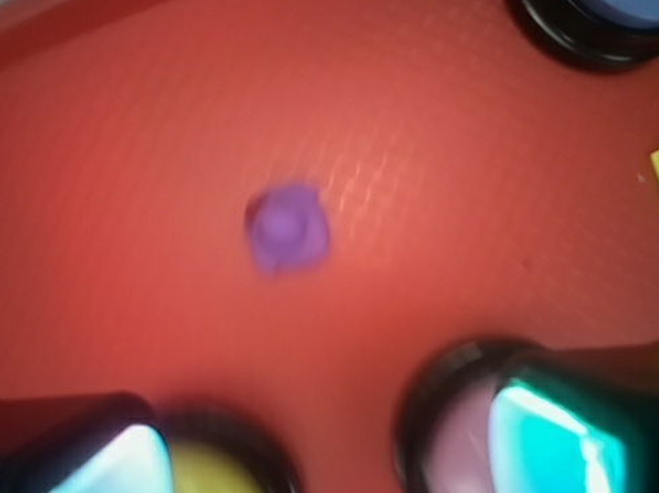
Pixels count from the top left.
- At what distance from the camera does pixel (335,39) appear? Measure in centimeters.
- ~19.0 cm
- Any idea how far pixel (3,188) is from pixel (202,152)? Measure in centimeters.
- ~8.9 cm
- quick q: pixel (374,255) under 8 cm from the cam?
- no
